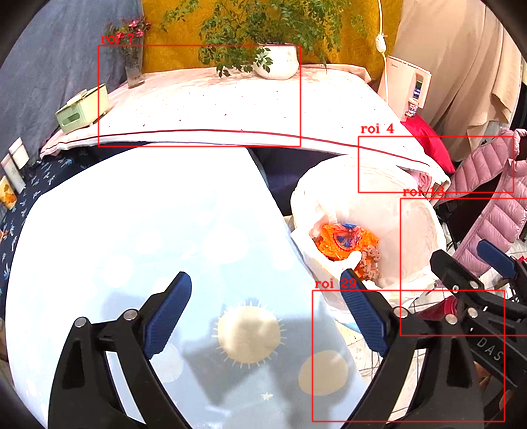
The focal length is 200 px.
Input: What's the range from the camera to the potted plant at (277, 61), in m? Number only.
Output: 0.527
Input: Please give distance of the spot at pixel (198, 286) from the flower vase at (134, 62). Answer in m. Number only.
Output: 1.128
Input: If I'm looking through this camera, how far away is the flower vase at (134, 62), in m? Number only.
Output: 0.650
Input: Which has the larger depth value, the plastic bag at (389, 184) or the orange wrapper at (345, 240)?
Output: orange wrapper
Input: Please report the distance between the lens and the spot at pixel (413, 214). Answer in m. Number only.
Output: 0.289
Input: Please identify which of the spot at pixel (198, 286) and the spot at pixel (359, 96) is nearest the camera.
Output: spot at pixel (198, 286)
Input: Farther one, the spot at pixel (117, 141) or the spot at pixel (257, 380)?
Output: spot at pixel (117, 141)
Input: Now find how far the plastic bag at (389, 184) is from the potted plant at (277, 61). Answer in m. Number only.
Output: 0.526
